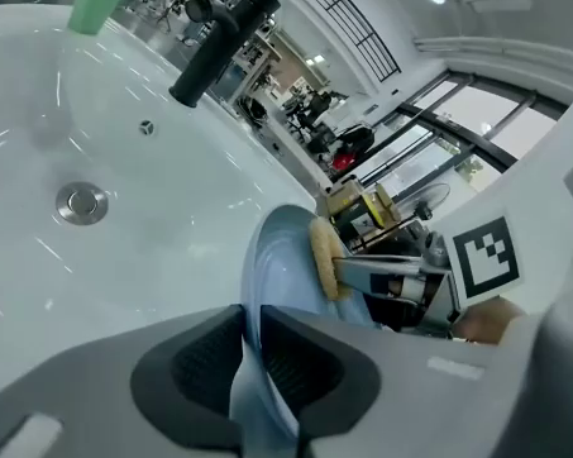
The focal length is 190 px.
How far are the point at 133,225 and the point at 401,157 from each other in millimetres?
4125

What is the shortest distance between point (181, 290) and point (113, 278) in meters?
0.077

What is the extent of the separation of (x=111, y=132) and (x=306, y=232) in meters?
0.250

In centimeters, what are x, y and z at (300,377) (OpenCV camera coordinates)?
(0.9, 7.1, 8.1)

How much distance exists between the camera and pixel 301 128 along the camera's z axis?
373.2 cm

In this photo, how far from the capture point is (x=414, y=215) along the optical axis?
207.5 cm

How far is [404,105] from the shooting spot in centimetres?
380.8

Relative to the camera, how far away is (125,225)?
0.551 ft

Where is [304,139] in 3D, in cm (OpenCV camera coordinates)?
(40.8, -183.2, 376.3)

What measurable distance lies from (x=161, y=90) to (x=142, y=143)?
0.084 metres

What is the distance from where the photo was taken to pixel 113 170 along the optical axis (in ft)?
0.514

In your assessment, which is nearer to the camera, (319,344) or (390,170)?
(319,344)

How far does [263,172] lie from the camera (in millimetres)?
292

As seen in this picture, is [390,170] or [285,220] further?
[390,170]

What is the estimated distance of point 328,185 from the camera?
10.607 feet

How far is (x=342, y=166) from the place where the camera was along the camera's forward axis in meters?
3.887

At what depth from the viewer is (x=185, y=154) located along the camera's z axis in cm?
20.1

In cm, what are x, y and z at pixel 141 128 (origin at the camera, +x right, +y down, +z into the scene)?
(-16.3, -11.7, 16.3)

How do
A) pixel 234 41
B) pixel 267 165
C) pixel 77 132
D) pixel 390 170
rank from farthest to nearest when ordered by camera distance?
pixel 390 170, pixel 267 165, pixel 234 41, pixel 77 132

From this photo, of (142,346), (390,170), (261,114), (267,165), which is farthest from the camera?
(390,170)

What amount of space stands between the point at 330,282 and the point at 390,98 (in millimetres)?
5599

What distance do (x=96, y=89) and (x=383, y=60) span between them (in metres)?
6.029

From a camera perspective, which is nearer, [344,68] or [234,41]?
[234,41]
